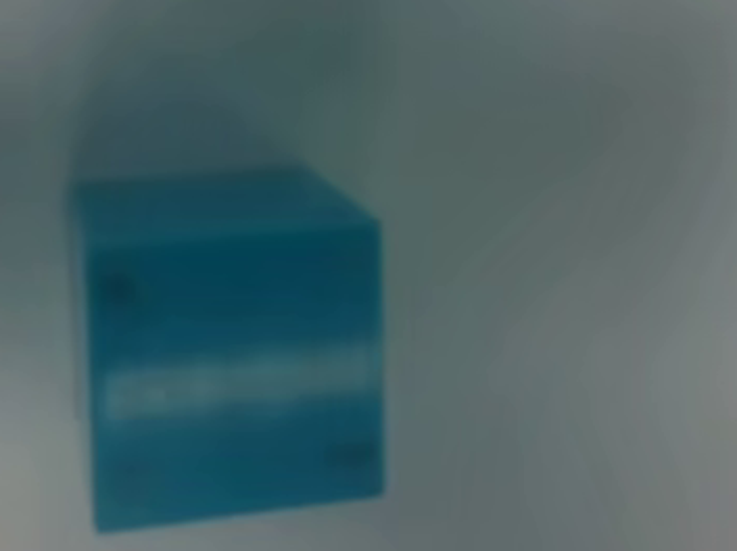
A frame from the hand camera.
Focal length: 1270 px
For the cube located at (230,297), the width is 3.7 cm.
The range from the camera to the cube located at (230,297) is 15.7 cm.
